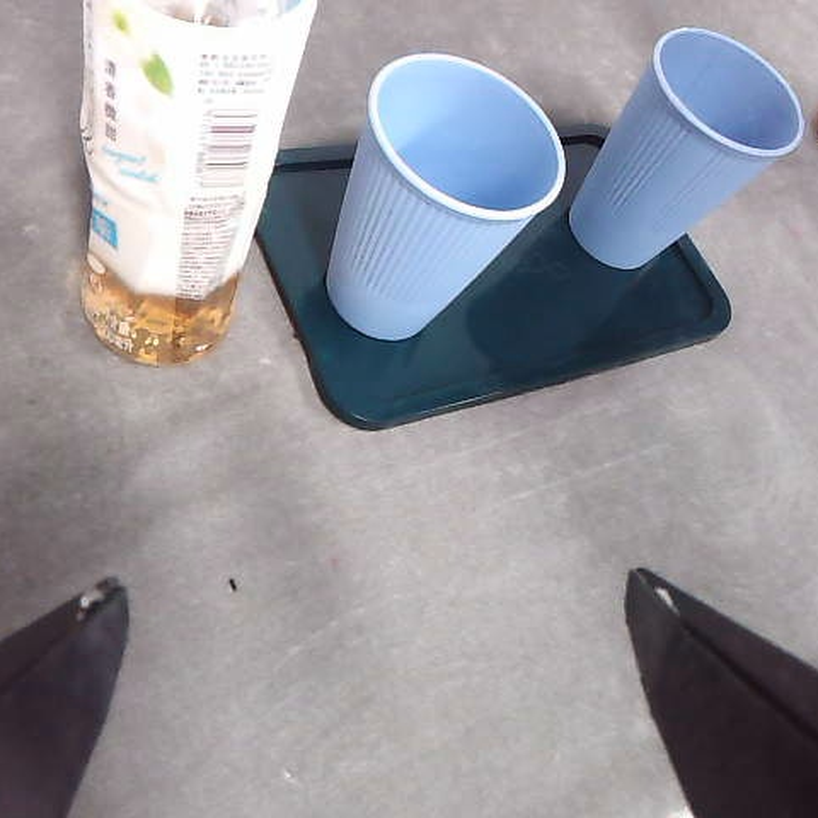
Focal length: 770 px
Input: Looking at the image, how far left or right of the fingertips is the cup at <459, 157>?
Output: Right 0.035m.
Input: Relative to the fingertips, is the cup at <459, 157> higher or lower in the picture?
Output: Higher.
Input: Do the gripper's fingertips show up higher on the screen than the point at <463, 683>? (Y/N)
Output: Y.
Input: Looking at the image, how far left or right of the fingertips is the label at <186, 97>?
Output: Left 0.056m.
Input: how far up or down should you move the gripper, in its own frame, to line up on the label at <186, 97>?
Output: Up 0.077m.
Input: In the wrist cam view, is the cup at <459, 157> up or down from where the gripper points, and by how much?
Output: Up 0.055m.
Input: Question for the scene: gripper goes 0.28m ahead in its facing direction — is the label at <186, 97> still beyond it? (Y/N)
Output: N.
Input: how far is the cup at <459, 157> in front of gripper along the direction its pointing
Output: 0.265m.
